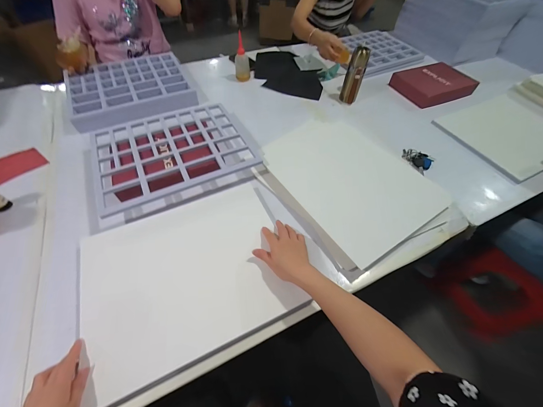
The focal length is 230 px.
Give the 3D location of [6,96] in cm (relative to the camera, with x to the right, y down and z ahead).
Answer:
(-104.9, -42.6, 92.9)

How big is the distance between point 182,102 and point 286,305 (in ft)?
2.75

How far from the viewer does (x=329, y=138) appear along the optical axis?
3.056ft

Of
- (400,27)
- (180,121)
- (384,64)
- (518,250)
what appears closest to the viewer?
(180,121)

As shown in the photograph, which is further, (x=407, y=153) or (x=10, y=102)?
(x=10, y=102)

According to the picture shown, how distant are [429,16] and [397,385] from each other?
5.558 ft

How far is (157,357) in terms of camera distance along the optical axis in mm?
427

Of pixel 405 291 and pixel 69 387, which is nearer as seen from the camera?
pixel 69 387

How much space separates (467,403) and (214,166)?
2.128 ft

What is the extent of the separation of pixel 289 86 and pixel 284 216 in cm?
76.2

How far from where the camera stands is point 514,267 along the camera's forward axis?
91.6 centimetres

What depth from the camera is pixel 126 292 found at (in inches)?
18.65

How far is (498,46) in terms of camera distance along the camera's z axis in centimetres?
129.5

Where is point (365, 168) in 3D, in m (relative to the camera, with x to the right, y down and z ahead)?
(0.353, -0.132, 0.876)

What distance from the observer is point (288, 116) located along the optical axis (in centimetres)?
98.6

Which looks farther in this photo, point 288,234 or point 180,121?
point 180,121

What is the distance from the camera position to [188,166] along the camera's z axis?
66.0cm

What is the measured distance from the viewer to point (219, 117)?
814 mm

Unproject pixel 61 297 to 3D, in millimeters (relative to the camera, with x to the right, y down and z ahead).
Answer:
(-484, 218, 541)

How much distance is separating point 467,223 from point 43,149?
1.34m

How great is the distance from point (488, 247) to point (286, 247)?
1.05m

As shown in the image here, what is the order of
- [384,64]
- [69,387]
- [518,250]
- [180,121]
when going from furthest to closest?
[384,64], [518,250], [180,121], [69,387]

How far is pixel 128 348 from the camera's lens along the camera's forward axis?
16.69 inches
